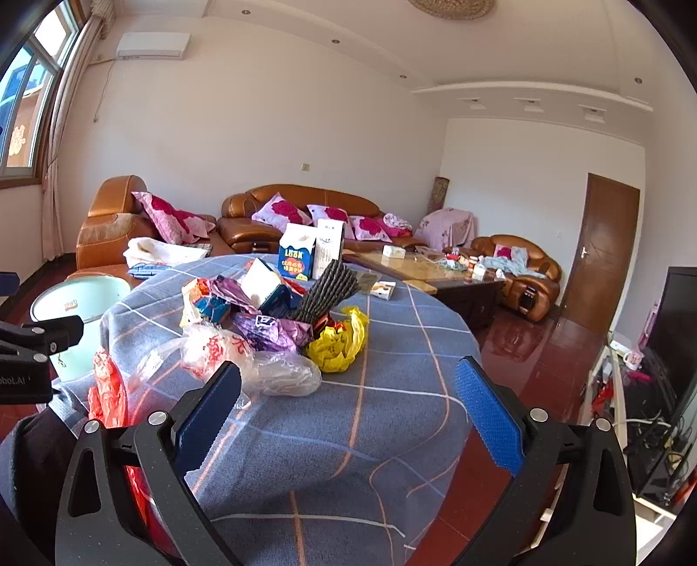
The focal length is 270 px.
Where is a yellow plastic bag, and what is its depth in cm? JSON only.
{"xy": [335, 350], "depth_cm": 28.7}
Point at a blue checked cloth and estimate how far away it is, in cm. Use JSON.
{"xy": [342, 474], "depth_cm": 15.4}
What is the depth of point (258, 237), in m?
1.995
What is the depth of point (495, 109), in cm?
314.4
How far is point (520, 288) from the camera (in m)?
2.487
